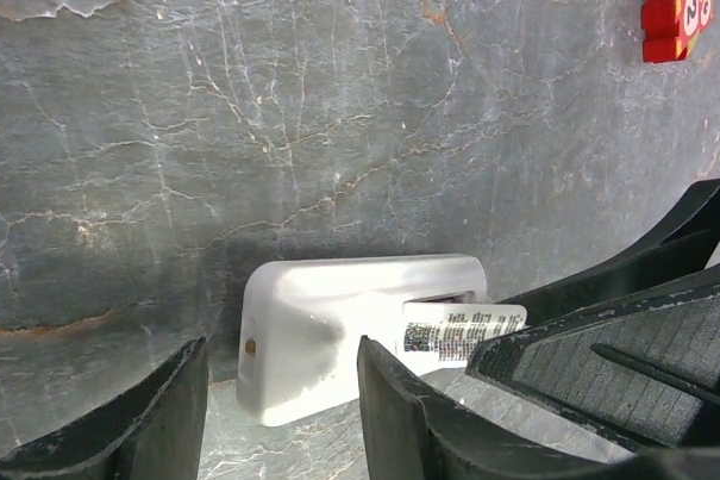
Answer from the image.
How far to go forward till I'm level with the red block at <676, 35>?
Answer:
Roughly 23.8cm.
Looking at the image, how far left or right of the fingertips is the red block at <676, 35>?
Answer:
Right: 24.2cm.
